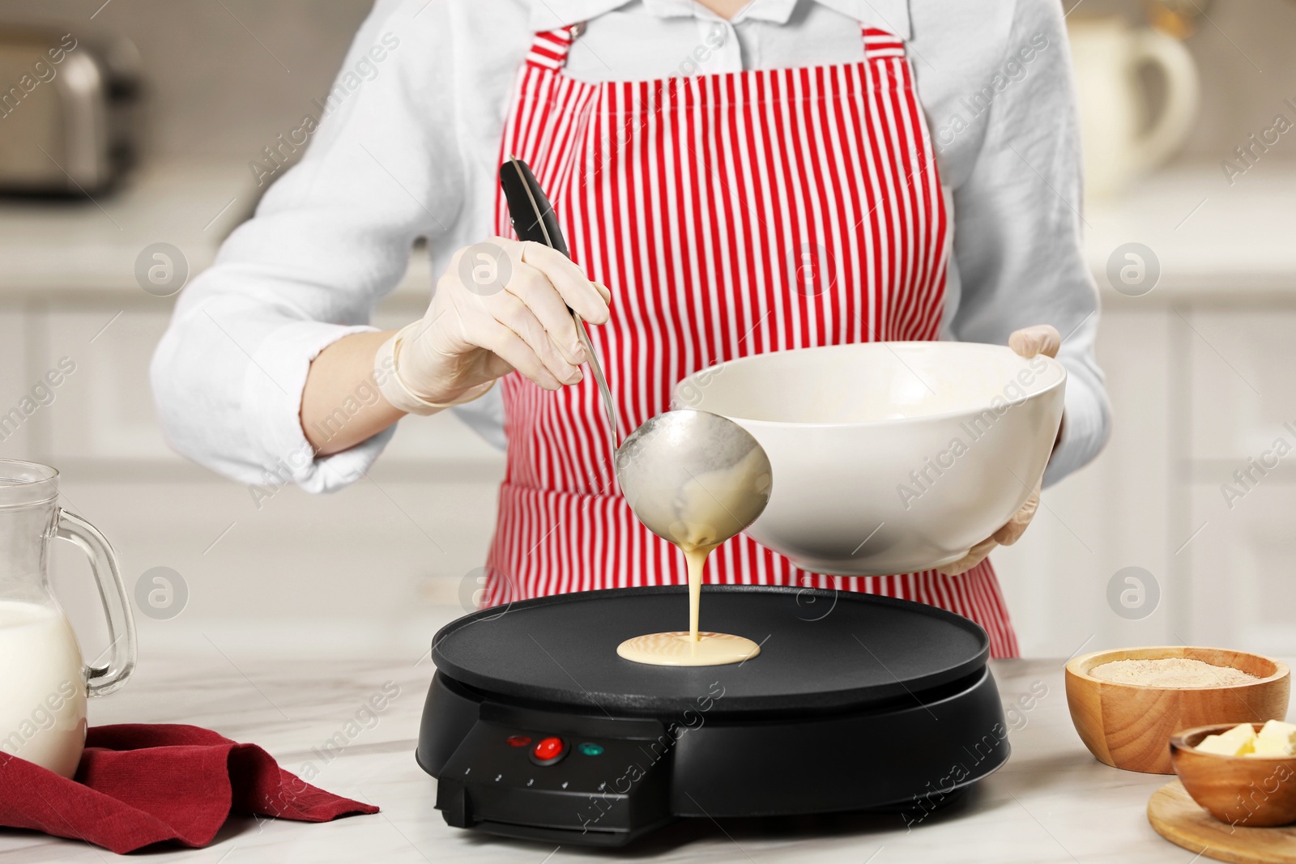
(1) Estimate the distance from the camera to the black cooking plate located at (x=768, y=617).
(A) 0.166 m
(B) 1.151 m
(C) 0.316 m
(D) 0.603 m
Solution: B
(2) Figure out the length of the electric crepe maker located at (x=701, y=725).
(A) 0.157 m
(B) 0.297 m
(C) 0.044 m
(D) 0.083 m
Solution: B
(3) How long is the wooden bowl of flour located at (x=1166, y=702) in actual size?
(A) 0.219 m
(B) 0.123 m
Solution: B
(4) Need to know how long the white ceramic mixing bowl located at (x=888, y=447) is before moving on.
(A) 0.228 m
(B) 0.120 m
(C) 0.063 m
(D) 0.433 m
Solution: A
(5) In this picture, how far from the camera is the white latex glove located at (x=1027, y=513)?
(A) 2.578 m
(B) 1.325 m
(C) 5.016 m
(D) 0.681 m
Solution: B
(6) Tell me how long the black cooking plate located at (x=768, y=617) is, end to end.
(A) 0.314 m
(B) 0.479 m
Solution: A
